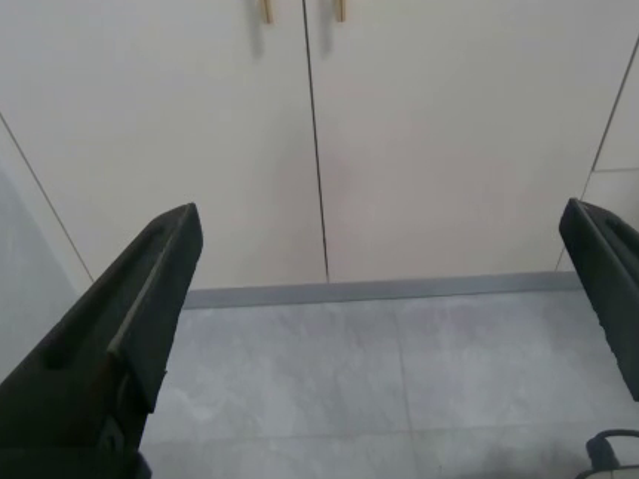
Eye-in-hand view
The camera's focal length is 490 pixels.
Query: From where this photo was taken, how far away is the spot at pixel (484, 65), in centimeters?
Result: 58 centimeters
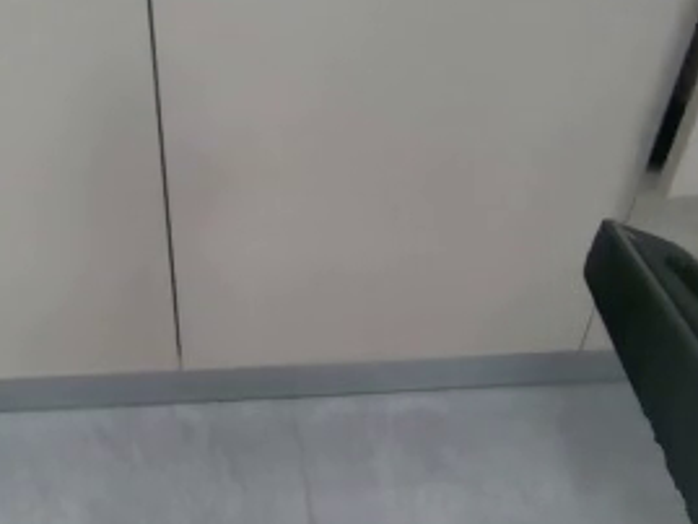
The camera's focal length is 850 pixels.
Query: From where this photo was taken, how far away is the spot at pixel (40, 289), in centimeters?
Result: 72 centimeters
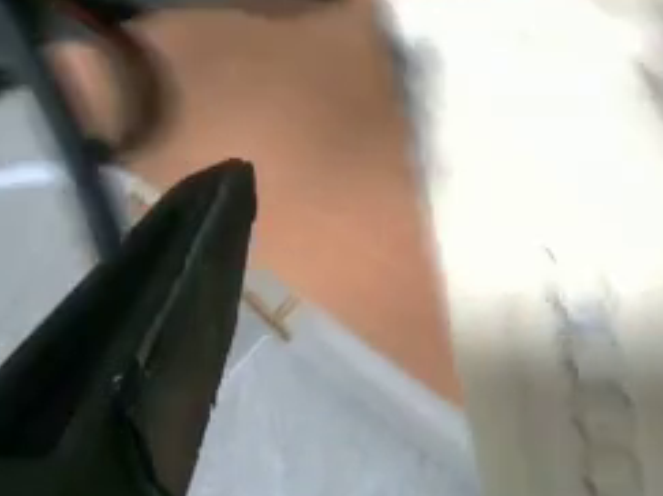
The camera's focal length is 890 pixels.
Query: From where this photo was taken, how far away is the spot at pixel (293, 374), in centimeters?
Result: 147 centimeters
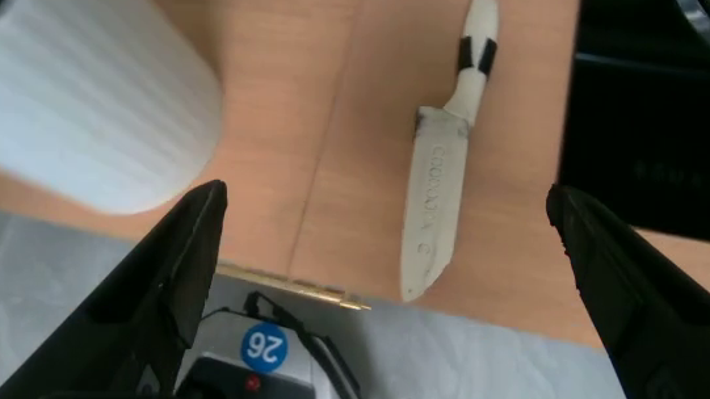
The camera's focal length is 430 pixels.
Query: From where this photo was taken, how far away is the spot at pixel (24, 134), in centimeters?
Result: 23 centimeters
